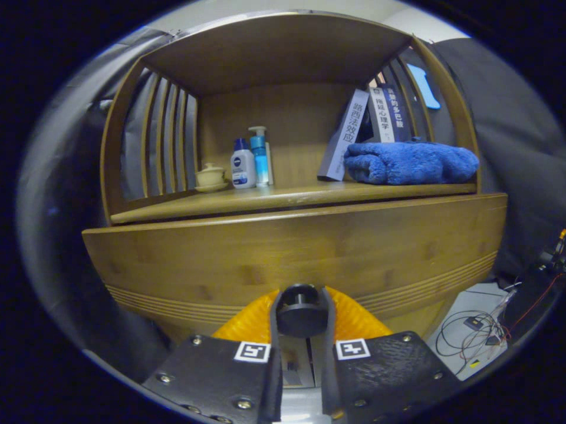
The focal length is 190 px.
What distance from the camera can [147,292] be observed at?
0.17 metres

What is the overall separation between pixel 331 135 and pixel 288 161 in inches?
6.02

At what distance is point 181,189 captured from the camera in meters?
0.42

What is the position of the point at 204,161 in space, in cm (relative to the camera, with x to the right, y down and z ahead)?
(-23.4, -17.2, 51.8)

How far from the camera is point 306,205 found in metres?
0.18

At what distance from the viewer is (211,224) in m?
0.15

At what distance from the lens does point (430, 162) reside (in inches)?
6.51

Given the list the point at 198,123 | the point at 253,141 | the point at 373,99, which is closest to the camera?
the point at 373,99

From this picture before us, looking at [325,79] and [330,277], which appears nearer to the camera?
[330,277]

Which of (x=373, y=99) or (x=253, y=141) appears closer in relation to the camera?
(x=373, y=99)

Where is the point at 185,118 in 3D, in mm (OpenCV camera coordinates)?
(-269, -288, 412)

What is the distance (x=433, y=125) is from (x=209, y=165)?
2.824 ft

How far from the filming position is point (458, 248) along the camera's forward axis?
0.499 ft

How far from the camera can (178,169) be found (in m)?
0.41

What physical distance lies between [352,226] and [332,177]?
240mm

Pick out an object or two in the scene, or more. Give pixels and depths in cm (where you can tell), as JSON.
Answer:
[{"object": "countertop", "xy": [275, 199], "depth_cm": 17.9}, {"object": "knob", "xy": [301, 311]}, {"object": "drawer", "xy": [298, 259], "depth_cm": 15.5}]

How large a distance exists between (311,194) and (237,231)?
77 mm

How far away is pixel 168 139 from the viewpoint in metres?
0.36
